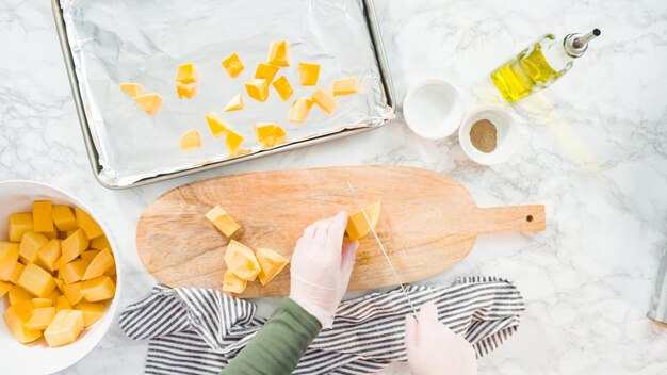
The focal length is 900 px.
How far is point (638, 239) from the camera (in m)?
1.267
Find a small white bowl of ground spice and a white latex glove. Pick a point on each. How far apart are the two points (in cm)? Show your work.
Small white bowl of ground spice: at (488, 135), depth ≈ 122.1 cm
White latex glove: at (322, 267), depth ≈ 113.7 cm
Difference in the image plane ≈ 28.3 cm
Depth difference = 122.1 - 113.7 = 8.4 cm
Distance = sqrt(difference in the image plane^2 + depth difference^2) = sqrt(28.3^2 + 8.4^2) = 29.5 cm
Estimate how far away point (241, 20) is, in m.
1.193
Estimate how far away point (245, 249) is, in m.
1.186
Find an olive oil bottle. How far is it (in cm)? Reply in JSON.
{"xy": [539, 64], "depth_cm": 118.0}
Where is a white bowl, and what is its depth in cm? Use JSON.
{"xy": [433, 109], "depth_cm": 122.9}
